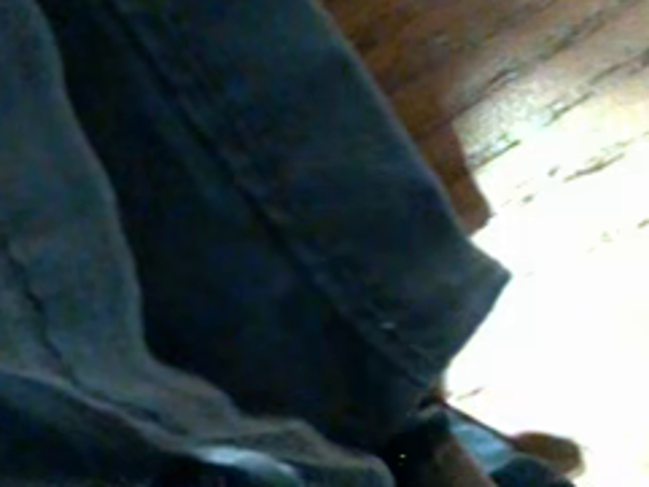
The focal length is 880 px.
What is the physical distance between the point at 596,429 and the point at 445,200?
3.7 cm

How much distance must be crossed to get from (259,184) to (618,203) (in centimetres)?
3.2

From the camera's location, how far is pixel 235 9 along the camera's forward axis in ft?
0.220

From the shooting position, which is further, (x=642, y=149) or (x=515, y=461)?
(x=515, y=461)

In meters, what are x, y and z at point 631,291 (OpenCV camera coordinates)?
(0.030, 0.005, 0.086)

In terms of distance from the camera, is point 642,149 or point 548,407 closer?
point 642,149

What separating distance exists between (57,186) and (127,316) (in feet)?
0.048

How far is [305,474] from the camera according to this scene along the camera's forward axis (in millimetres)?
87

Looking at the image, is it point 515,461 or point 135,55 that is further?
point 515,461

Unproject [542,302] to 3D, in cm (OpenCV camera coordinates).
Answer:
(2.1, 0.6, 8.6)

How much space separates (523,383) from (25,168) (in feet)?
0.178

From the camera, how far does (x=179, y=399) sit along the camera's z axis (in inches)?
3.46

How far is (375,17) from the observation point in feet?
0.220

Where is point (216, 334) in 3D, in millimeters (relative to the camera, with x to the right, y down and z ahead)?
(-11, 9, 87)

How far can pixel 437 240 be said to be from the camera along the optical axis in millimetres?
80

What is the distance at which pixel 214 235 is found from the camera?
8.1 cm

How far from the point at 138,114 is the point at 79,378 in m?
0.028

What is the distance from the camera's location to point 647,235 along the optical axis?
8.1 cm

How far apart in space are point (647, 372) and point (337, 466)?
34 mm

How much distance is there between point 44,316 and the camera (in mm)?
83

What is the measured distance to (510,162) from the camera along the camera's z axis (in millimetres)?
76
